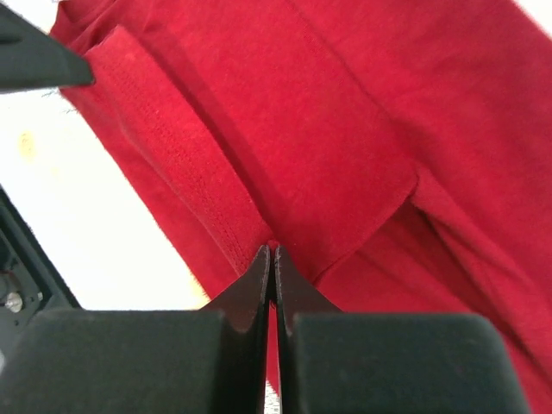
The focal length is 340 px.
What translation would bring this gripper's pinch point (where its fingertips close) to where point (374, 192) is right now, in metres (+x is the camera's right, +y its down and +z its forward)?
(0.051, -0.028, 0.023)

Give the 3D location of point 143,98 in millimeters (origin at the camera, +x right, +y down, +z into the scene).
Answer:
(-74, -63, 189)

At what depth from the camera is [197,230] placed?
231 mm

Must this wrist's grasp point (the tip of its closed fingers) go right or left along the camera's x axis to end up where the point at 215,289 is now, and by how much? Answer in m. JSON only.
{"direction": "left", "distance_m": 0.040}

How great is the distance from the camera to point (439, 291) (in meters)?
0.170

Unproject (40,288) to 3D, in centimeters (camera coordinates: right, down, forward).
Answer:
(-21.9, 7.2, 31.2)

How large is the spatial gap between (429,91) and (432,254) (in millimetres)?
80

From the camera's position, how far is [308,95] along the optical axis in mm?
182

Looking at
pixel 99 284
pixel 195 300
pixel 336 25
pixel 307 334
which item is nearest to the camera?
pixel 307 334

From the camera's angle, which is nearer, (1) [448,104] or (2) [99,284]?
(1) [448,104]

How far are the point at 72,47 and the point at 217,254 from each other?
0.188 m

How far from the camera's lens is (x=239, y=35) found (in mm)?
194

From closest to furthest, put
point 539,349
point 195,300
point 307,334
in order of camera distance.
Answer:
point 307,334 < point 539,349 < point 195,300

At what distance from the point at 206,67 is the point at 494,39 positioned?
0.148m

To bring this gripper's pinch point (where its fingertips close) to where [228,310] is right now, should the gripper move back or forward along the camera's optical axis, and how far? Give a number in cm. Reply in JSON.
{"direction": "back", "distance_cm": 7.0}

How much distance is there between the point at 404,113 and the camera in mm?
166

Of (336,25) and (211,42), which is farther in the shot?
(211,42)

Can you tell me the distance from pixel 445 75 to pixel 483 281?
0.328ft

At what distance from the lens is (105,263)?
0.917 ft

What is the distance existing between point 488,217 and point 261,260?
0.110 metres

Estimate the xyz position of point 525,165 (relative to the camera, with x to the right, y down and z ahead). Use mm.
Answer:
(113, -21, 151)

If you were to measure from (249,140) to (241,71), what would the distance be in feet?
0.134

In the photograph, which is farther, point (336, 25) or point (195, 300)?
point (195, 300)

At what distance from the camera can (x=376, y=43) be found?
0.170 metres

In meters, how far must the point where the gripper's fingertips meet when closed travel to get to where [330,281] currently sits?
0.053

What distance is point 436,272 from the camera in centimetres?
17.0

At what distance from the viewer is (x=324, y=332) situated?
3.3cm
